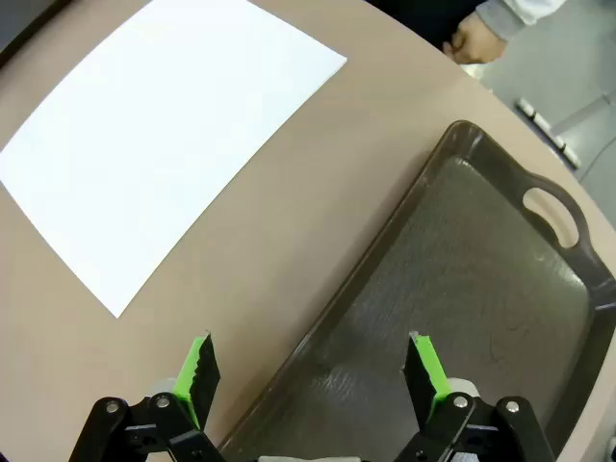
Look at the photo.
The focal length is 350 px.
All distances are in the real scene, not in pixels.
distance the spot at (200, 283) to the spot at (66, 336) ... 122 mm
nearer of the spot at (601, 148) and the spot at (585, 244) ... the spot at (585, 244)
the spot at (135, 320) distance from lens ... 230 mm
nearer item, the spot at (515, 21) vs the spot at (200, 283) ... the spot at (200, 283)
